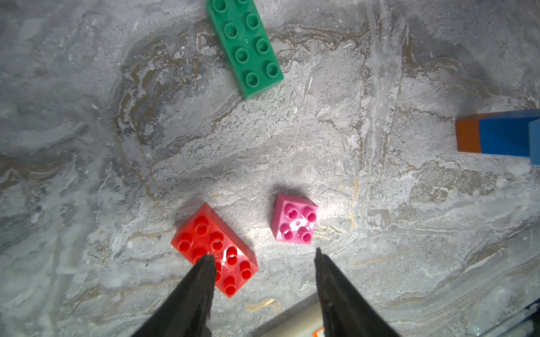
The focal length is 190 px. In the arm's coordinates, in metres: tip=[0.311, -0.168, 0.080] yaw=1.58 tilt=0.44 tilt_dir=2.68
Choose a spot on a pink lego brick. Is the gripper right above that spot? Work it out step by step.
Pink lego brick: at (295, 213)
Going straight down, the gripper lands at: (249, 214)
Offset right in the image: about 0.034 m
Offset up in the image: about 0.006 m
Image right, in the arm's axes = (cos(yaw), sin(yaw)) = (cos(1.58), sin(1.58)) = (-0.009, 1.000)
Image up, in the arm's axes = (-sin(yaw), cos(yaw)) = (-1.000, -0.009)
Move = offset right * image right + offset up * image up = 0.034 * (-0.009, 1.000) + 0.006 * (-1.000, -0.009) = (-0.006, 0.034) m
Target = tip + move = (0.311, -0.168) + (-0.006, 0.034) = (0.305, -0.134) m
Distance to move = sqrt((-0.006)^2 + 0.034^2) = 0.035 m
Lined up (within 0.02 m)? 0.035 >= 0.02, so no
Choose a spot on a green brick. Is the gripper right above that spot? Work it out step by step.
Green brick: at (235, 19)
Going straight down, the gripper lands at: (249, 214)
Offset right in the image: about -0.011 m
Offset up in the image: about 0.139 m
Image right, in the arm's axes = (cos(yaw), sin(yaw)) = (cos(1.58), sin(1.58)) = (-0.009, 1.000)
Image up, in the arm's axes = (-sin(yaw), cos(yaw)) = (-1.000, -0.009)
Move = offset right * image right + offset up * image up = -0.011 * (-0.009, 1.000) + 0.139 * (-1.000, -0.009) = (-0.139, -0.012) m
Target = tip + move = (0.311, -0.168) + (-0.139, -0.012) = (0.172, -0.180) m
Distance to move = sqrt((-0.139)^2 + (-0.012)^2) = 0.140 m
Lined up (within 0.02 m)? 0.140 >= 0.02, so no
